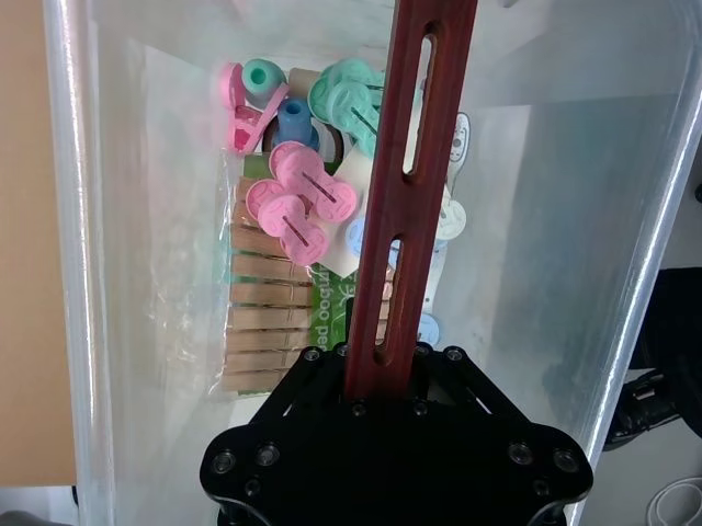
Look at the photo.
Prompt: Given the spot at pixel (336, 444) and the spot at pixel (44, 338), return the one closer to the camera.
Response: The spot at pixel (336, 444)

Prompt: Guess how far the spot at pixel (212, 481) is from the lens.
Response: 10.4 centimetres

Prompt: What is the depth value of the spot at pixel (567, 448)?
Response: 11.2 centimetres

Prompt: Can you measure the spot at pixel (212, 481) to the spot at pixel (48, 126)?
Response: 36.4 centimetres

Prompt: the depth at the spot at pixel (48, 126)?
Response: 34.8 centimetres

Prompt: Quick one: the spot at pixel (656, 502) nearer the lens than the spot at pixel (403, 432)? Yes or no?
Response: No

